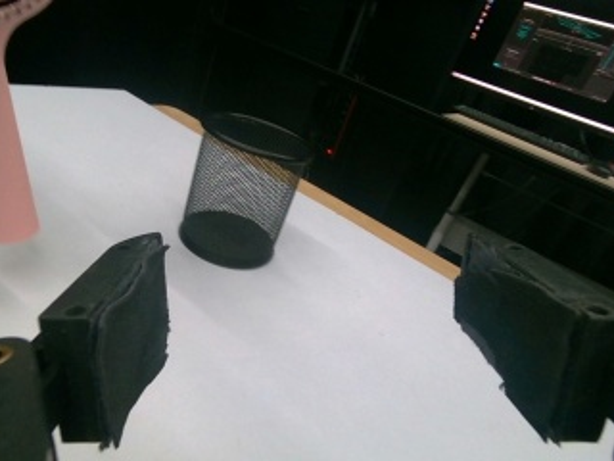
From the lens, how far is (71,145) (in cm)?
40.7

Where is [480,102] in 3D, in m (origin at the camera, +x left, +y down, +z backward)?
(-0.621, -0.459, -1.544)

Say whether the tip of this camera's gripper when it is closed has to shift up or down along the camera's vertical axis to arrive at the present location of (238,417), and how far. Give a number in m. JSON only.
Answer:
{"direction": "down", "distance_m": 0.089}

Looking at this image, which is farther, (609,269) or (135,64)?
(609,269)

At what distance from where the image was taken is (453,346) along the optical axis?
340 mm

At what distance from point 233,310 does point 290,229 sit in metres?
0.153

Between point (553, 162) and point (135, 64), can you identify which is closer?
point (553, 162)

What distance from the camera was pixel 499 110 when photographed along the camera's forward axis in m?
1.525

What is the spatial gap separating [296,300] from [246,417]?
0.116 m

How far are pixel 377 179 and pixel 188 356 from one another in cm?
170.1

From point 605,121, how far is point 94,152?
5.100ft

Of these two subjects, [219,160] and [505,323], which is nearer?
[505,323]

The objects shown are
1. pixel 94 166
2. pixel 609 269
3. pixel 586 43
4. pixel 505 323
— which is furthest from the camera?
pixel 609 269

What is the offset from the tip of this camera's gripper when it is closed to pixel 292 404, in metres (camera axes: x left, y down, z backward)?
(0.009, 0.090, -0.119)

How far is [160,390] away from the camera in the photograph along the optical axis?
8.15 inches

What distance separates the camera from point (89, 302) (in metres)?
0.062

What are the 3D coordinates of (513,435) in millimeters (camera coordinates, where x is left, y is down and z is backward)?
(-131, 131, -275)

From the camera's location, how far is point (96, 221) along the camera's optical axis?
31.1 centimetres

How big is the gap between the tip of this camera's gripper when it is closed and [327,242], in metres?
0.312

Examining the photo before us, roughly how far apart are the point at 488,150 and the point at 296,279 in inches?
35.38

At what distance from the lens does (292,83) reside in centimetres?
156.8

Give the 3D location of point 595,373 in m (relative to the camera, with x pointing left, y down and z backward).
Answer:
(-0.045, 0.022, -0.068)

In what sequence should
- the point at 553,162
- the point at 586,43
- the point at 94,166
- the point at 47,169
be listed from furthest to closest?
the point at 586,43 > the point at 553,162 > the point at 94,166 > the point at 47,169

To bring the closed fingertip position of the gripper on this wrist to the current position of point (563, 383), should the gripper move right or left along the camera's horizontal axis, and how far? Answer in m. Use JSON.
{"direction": "right", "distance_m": 0.040}

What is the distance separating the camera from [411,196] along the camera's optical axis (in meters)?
1.828

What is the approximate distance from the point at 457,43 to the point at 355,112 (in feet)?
1.763

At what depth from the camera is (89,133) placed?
44.6 centimetres
